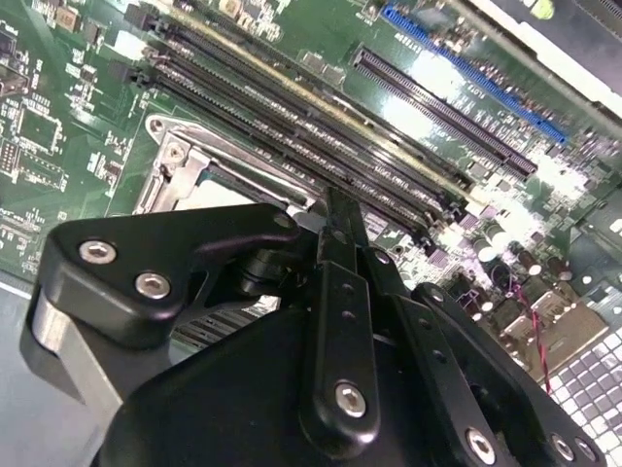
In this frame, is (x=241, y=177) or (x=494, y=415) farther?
(x=241, y=177)

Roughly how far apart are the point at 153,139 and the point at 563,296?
210 mm

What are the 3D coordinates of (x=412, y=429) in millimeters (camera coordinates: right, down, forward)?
(19, 37, 71)

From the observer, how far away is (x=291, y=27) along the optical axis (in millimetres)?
148

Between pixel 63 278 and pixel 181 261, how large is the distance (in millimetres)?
21

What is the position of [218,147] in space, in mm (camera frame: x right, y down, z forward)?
(-40, -37, 169)

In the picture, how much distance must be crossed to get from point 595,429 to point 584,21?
0.517 ft

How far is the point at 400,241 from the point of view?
0.193 m

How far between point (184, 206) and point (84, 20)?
8.3cm

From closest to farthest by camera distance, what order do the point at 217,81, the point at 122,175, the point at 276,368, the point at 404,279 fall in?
the point at 276,368 → the point at 217,81 → the point at 122,175 → the point at 404,279

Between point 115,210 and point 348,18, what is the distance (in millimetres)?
138

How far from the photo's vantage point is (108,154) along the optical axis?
0.175 meters

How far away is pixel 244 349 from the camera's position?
72 mm

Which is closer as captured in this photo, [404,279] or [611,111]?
[611,111]

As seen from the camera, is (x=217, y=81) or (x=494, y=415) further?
(x=217, y=81)

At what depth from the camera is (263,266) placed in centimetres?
10.7

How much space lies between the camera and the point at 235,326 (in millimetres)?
217

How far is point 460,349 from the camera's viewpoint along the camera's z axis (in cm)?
10.2

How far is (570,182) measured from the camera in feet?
0.574

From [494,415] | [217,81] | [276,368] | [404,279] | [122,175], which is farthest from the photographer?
[404,279]

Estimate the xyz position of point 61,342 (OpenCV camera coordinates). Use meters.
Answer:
(-0.046, 0.021, 0.071)

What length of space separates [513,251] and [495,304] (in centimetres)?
3.4

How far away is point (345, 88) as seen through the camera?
15.8cm
